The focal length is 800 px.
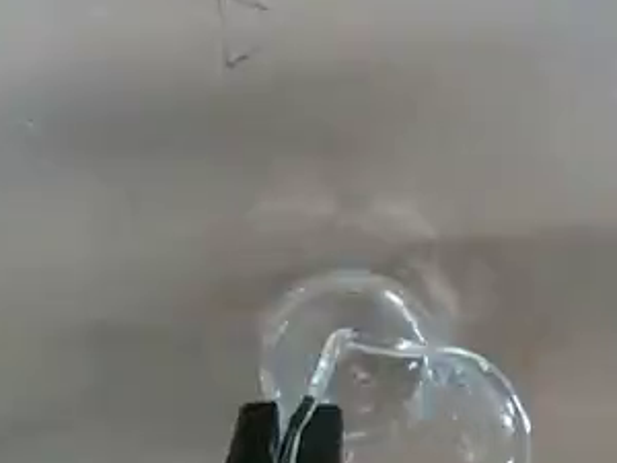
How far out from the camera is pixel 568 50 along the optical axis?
19.6 cm

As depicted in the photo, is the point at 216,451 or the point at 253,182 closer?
the point at 253,182

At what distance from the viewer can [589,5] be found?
0.192 metres

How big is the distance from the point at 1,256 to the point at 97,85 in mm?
59

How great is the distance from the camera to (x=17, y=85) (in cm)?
21.7

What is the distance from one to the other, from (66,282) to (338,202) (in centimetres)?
8.3

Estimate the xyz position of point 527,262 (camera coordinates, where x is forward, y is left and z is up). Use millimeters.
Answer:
(215, -59, -8)

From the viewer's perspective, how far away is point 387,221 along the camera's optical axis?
21.6 centimetres

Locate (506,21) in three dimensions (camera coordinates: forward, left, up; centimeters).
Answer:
(19.6, -5.0, 5.3)

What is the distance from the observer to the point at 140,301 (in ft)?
0.765

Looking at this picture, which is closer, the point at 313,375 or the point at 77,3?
the point at 77,3

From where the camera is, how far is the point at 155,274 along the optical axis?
0.230 m

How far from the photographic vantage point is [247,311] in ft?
0.754

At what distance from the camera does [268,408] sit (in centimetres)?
14.8

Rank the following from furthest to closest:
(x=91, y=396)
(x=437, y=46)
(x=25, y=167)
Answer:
(x=91, y=396) > (x=25, y=167) > (x=437, y=46)

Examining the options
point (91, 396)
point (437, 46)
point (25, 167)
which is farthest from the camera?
point (91, 396)

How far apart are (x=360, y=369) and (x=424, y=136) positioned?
69 millimetres

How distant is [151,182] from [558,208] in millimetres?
111

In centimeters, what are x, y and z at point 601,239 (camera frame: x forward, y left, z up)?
(21.1, -7.8, -0.2)

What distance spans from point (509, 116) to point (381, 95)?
3.4 cm

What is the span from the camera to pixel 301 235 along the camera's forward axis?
0.221 m

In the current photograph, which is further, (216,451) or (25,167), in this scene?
(216,451)

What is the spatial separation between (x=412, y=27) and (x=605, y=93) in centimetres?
5.2
